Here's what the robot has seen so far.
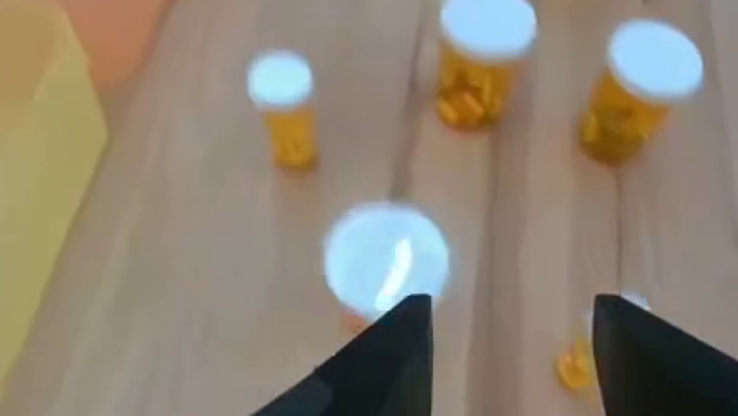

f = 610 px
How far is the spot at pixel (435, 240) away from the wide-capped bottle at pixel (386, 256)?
19 millimetres
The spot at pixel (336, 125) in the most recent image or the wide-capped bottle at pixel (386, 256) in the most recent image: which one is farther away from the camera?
the spot at pixel (336, 125) in the most recent image
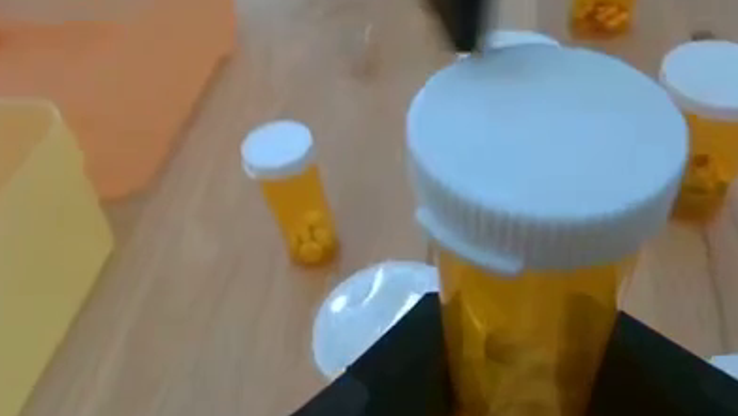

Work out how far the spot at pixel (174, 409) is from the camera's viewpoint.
231 millimetres
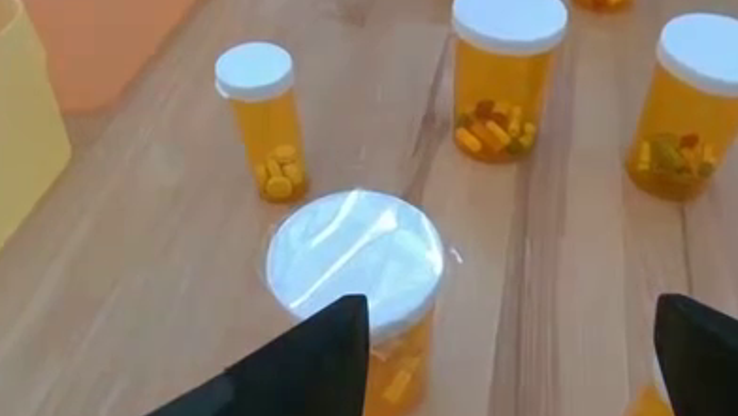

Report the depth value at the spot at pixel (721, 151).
229 millimetres
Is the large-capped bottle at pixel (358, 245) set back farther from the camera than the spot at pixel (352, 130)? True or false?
false
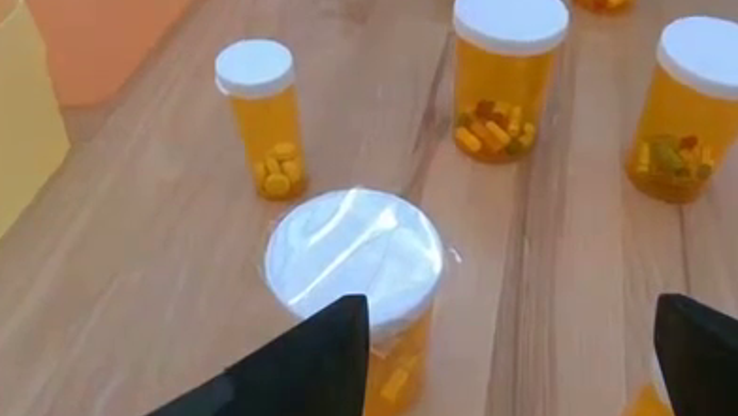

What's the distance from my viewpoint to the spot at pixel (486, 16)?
228 millimetres
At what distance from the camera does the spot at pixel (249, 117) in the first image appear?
329 millimetres
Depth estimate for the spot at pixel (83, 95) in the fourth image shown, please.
297 millimetres
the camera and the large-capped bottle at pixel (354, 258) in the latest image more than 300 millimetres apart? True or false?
false
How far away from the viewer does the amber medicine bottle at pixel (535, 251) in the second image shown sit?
54 millimetres
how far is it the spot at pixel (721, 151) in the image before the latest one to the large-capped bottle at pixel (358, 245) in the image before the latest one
165 millimetres
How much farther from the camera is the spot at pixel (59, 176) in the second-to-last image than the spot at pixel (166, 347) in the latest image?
60 millimetres
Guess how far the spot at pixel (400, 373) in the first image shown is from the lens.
76 millimetres
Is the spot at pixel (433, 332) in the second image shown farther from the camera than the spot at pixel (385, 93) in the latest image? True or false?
false
